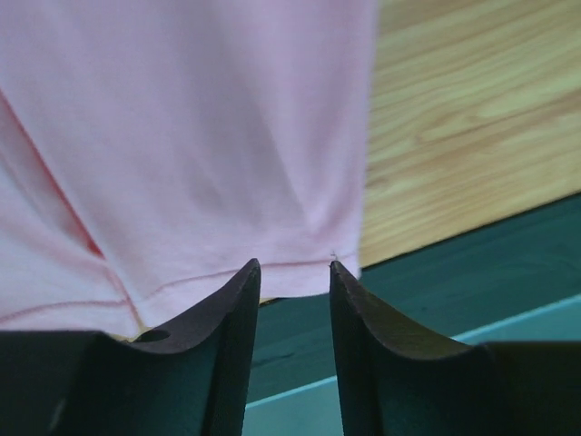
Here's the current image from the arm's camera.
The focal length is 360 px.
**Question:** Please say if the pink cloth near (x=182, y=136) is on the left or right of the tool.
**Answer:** left

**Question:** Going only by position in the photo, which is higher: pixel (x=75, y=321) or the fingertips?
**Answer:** the fingertips

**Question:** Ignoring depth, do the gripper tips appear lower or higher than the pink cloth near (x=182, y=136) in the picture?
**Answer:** lower

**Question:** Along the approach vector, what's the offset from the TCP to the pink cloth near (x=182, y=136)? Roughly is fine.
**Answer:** ~0.03 m

